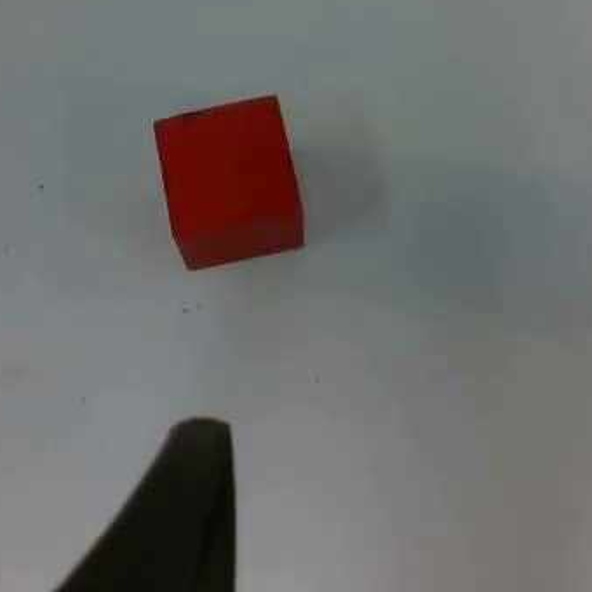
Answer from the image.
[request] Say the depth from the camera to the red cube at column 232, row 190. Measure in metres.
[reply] 0.397m
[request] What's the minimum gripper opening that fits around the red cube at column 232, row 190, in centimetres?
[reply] 4.8cm
